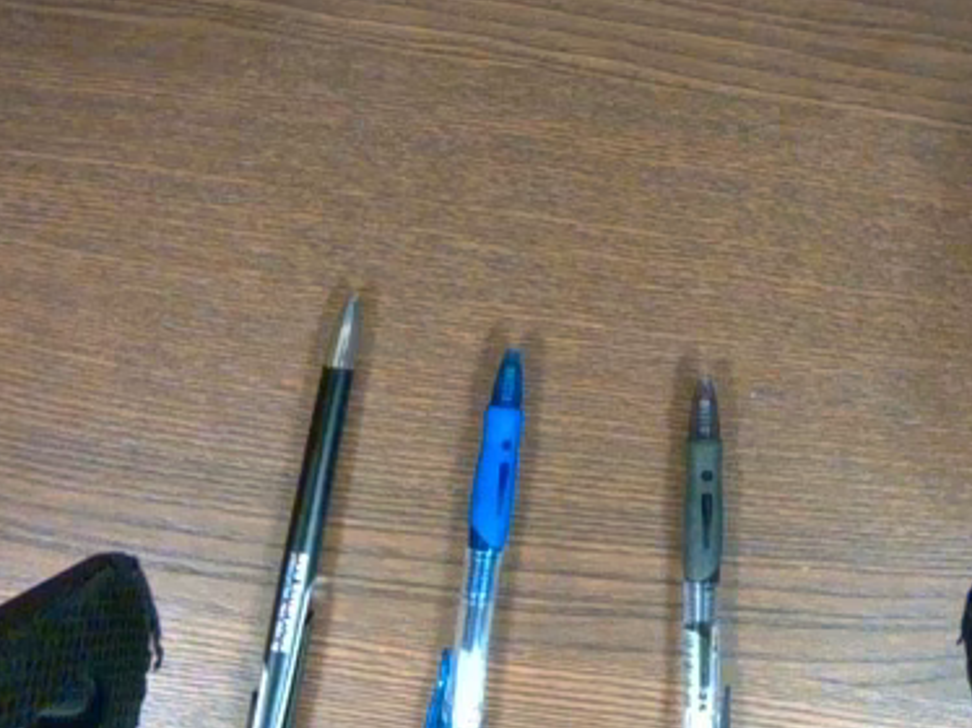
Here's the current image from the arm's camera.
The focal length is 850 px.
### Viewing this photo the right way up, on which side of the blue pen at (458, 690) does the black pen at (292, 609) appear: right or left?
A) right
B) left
B) left

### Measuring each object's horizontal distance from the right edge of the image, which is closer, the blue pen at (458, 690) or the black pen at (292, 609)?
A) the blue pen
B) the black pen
A) the blue pen

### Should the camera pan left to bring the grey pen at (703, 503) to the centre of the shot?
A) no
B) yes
A) no

